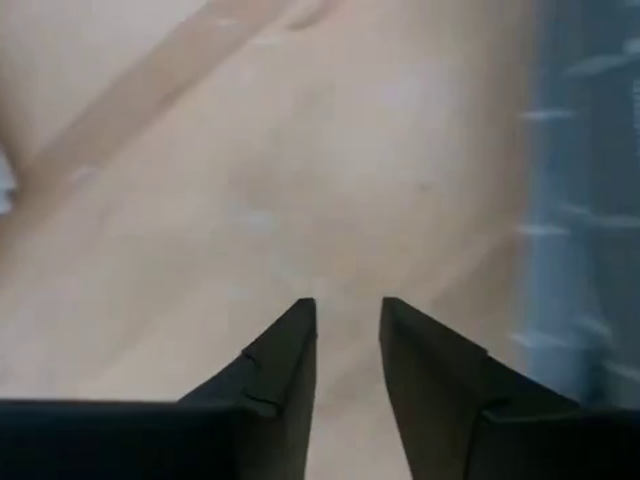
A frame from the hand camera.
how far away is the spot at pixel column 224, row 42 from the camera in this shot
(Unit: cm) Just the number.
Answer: 12.5
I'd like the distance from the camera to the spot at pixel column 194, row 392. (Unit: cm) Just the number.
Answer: 6.1
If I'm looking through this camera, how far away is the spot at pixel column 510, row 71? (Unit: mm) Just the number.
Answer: 135
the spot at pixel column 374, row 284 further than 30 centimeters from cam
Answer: No.
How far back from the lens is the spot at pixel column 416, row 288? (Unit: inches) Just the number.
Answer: 5.3
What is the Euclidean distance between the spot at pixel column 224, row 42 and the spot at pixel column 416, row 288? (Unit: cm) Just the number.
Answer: 9.3
